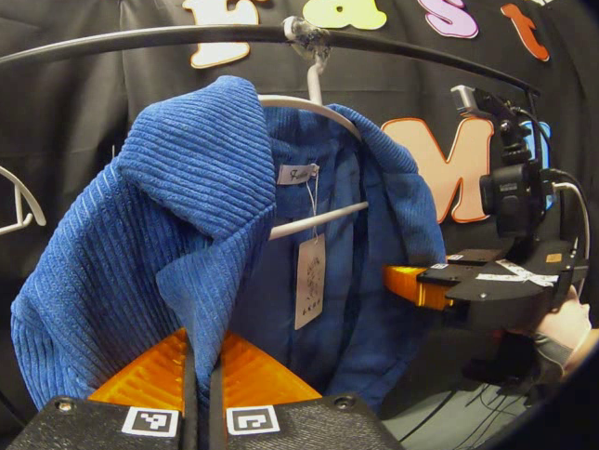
3D dist point (x=386, y=51) to the dark rail located at (x=129, y=42) ... 22.2cm
closer to viewer the dark rail located at (x=129, y=42) vs point (x=386, y=51) ... the dark rail located at (x=129, y=42)
closest between point (x=343, y=100) and point (x=404, y=178) ... point (x=404, y=178)
estimated 3D distance, point (x=100, y=222) to point (x=404, y=178) ... 25.8cm
depth of point (x=177, y=196) ... 10.2cm
closest to lens, point (x=230, y=180) or point (x=224, y=63) ... point (x=230, y=180)
point (x=100, y=222) depth value ... 9.5cm
point (x=177, y=196) / point (x=343, y=100) distance ... 65.2cm
